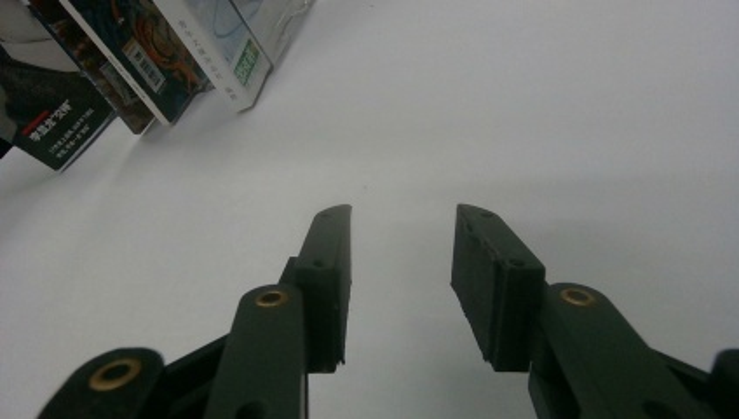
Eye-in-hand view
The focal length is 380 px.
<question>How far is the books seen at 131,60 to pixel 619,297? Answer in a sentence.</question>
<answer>That's roughly 34.2 cm.</answer>
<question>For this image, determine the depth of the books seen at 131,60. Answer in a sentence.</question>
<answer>It's roughly 28.8 cm from the lens.</answer>
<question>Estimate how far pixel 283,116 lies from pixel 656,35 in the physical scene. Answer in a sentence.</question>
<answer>It comes to 21.9 cm.</answer>
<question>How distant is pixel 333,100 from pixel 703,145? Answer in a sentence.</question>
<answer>The distance is about 19.5 cm.</answer>
